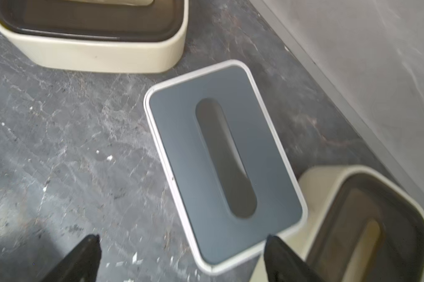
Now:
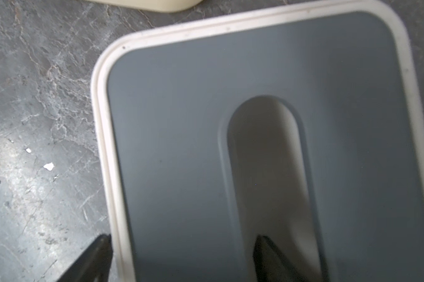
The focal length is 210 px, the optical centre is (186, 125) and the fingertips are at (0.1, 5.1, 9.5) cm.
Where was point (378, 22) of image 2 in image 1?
[240, 68]
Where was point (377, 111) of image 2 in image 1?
[246, 97]
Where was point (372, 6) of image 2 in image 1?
[237, 62]
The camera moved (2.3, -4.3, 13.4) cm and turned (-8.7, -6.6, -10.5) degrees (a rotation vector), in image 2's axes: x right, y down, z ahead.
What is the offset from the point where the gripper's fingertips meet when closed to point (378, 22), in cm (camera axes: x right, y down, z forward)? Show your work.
Match in image 1: (240, 68)
Lens distortion: small
Corrected for the turn = (240, 68) rotated by (8.7, 6.6, 10.5) degrees = (284, 43)
Shift in x = 284 − 378 = -94 px
Pixels from centre = 284 − 186 = 98 px
Depth = (focal length × move right − pixels from centre × move ahead) ÷ shift = (210 × 2.3 − 98 × 13.4) ÷ (-94) = (483 − 1313.2) ÷ (-94) = -830.2 ÷ (-94) = 8.8 cm
Right of the camera ≈ 8.1 cm
Down from the camera ≈ -4.0 cm
From the fingertips = (right, down, depth) − fingertips = (8.1, -4.0, 8.8) − (0.1, 5.1, 9.5) = (8.0, -9.1, -0.7) cm
Would the fingertips close on that exact spot? no
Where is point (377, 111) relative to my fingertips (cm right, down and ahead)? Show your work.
Match in image 1: (246, 97)
Lens distortion: small
Corrected for the turn = (246, 97) rotated by (8.7, 6.6, 10.5) degrees = (283, 77)
Shift in x = 283 − 377 = -94 px
Pixels from centre = 283 − 186 = 97 px
Depth = (focal length × move right − pixels from centre × move ahead) ÷ shift = (210 × 2.3 − 97 × 13.4) ÷ (-94) = (483 − 1299.8) ÷ (-94) = -816.8 ÷ (-94) = 8.7 cm
Right of the camera = (x − centre x) × depth ÷ focal length = (377 − 186) × 8.7 ÷ 210 = 7.9 cm
Down from the camera = (y − centre y) × depth ÷ focal length = (111 − 125) × 8.7 ÷ 210 = -0.6 cm
From the fingertips = (right, down, depth) − fingertips = (7.9, -0.6, 8.7) − (0.1, 5.1, 9.5) = (7.8, -5.7, -0.8) cm
Would the fingertips close on that exact spot? no
